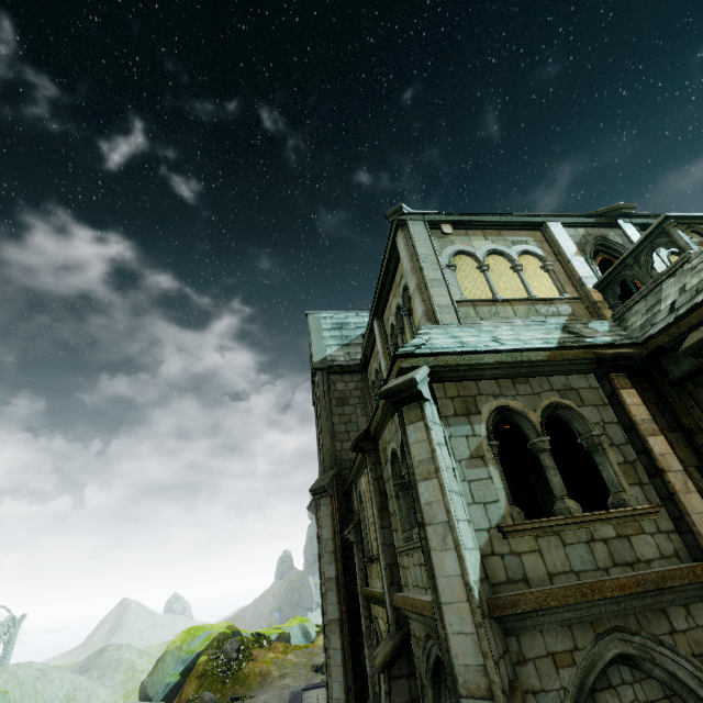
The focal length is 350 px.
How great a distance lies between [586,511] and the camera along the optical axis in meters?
11.3

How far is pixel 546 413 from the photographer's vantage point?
6.20 meters

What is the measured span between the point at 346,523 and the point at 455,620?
34.0 ft

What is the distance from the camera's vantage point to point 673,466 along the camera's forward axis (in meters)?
5.59

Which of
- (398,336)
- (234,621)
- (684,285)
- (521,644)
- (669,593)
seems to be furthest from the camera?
(234,621)

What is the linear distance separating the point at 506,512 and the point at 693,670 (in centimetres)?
270

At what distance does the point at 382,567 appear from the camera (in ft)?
25.1

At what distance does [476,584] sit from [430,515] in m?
0.93

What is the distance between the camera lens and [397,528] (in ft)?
24.2

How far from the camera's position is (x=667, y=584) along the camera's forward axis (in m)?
4.64

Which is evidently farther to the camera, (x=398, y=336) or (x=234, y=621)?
(x=234, y=621)

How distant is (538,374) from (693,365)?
2.50 metres

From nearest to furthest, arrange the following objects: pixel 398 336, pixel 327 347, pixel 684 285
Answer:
pixel 684 285 < pixel 398 336 < pixel 327 347

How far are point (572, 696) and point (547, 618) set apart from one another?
2.53 feet

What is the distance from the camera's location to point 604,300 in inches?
359

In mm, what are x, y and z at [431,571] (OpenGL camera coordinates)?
(1040, -2876, -4590)

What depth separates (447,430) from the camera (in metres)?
5.73

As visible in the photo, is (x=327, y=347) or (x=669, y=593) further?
(x=327, y=347)

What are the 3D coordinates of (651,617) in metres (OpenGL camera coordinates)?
(3.95, -3.50, -4.62)

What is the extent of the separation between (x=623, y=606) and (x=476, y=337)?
180 inches

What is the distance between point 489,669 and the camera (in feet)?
12.7

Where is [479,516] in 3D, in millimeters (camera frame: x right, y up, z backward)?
(1846, -2385, -5070)

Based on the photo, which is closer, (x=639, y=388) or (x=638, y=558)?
(x=638, y=558)
